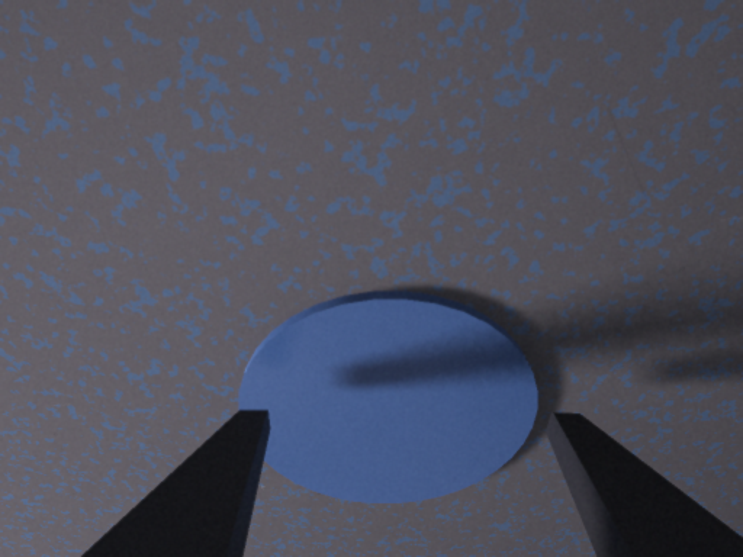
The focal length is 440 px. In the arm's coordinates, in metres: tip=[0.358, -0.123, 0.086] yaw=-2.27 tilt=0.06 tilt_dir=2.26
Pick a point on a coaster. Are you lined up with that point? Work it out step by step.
Coaster: pixel (391, 396)
Going straight down, the gripper lands at: (407, 389)
Error right in the picture ≈ -0.005 m
Error up in the picture ≈ -0.003 m
Picture right, in the arm's axes = (cos(yaw), sin(yaw)) = (cos(-2.27), sin(-2.27)) = (-0.644, -0.765)
Picture up, in the arm's axes = (-sin(yaw), cos(yaw)) = (0.765, -0.644)
Move = error right * picture right + error up * picture up = -0.005 * (-0.644, -0.765) + (-0.003) * (0.765, -0.644) = (0.001, 0.006) m
Target = tip + move = (0.358, -0.123) + (0.001, 0.006) = (0.359, -0.117) m
Length of the move = sqrt(0.001^2 + 0.006^2) = 0.006 m
Lined up (within 0.02 m)? 0.006 < 0.02, so yes
